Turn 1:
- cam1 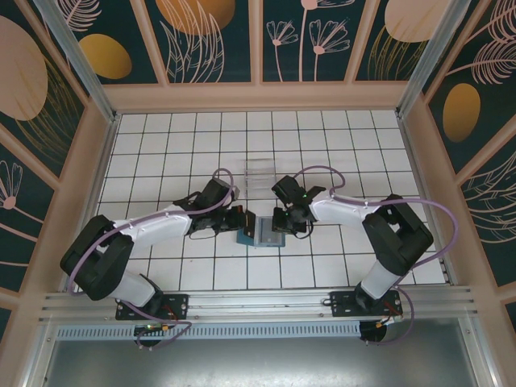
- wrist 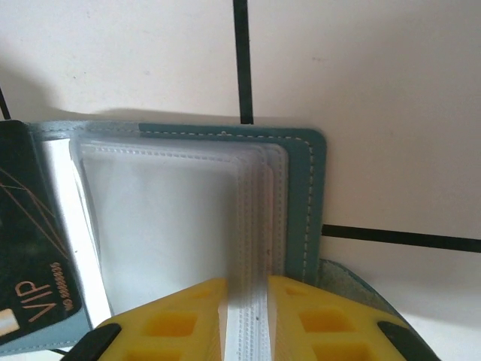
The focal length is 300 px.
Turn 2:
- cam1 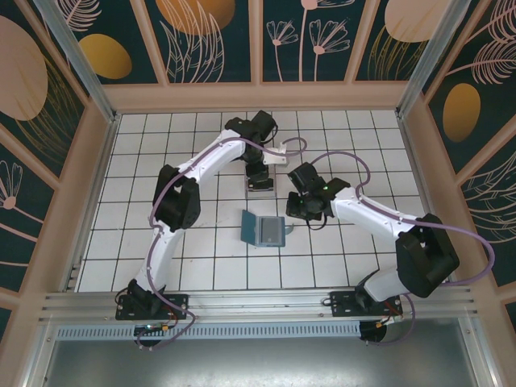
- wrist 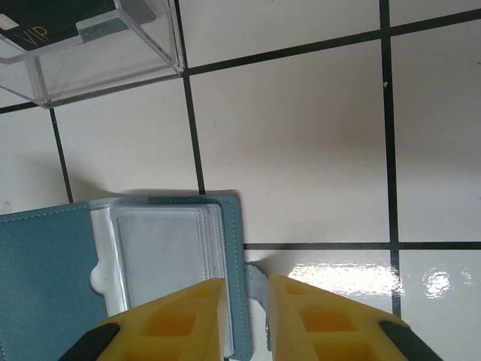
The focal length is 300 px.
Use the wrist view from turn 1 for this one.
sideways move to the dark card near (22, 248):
3 in left
